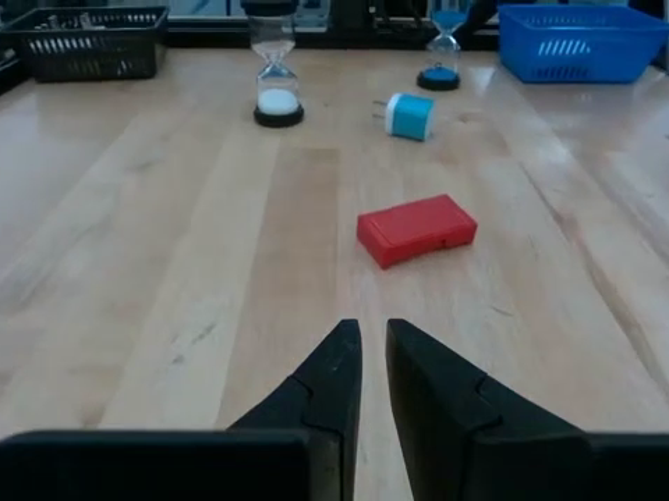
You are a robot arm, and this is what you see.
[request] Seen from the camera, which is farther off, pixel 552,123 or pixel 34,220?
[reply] pixel 552,123
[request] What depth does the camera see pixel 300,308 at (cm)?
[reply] 22.8
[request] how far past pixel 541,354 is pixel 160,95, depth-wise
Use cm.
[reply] 24.8
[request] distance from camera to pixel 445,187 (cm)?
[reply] 32.1
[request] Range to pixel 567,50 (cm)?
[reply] 46.1
